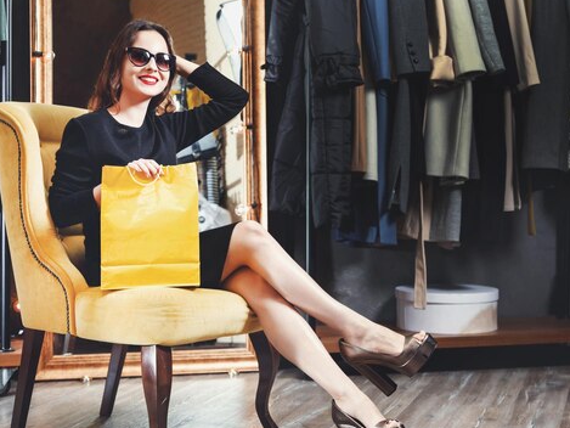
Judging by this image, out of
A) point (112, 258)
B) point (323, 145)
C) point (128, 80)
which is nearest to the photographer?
point (112, 258)

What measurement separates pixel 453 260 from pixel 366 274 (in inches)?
15.7

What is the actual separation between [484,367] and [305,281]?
1476mm

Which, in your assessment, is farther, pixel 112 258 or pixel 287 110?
pixel 287 110

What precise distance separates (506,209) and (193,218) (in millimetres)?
1492

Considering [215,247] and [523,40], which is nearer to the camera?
[215,247]

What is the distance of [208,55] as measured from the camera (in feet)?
9.66

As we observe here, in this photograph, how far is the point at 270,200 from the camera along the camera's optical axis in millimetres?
2885

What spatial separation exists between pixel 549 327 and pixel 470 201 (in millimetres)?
622

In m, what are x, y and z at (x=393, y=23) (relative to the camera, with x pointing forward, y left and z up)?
(2.74, -0.37, 0.66)

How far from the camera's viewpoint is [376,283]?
11.1 ft

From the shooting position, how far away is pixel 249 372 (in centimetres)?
298

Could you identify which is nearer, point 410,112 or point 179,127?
point 179,127

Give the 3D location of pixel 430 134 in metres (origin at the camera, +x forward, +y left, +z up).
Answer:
(2.81, -0.51, 0.28)

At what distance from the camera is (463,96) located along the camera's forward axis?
9.27 ft

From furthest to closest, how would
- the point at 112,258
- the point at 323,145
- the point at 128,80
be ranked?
1. the point at 323,145
2. the point at 128,80
3. the point at 112,258

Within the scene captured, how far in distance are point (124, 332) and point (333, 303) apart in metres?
0.53

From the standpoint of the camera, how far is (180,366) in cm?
292

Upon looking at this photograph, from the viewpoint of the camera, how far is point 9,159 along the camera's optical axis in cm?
200

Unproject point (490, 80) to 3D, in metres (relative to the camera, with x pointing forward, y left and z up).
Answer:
(2.95, -0.76, 0.49)

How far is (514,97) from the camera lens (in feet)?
9.89

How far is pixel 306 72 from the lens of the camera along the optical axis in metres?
2.81

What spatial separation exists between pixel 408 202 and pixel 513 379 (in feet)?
2.49
